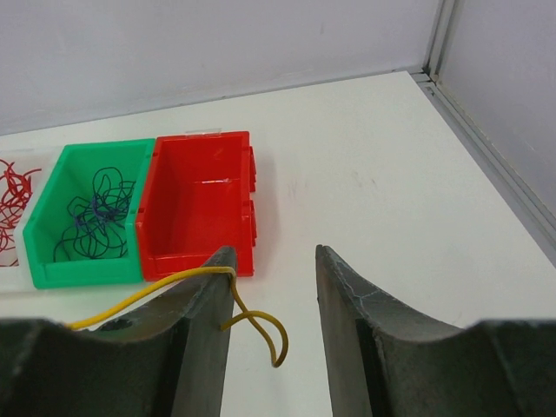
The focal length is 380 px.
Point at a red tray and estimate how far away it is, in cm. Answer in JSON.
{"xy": [196, 219], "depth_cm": 48.8}
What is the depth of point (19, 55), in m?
0.575
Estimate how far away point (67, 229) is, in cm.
45.1
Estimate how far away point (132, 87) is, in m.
0.648
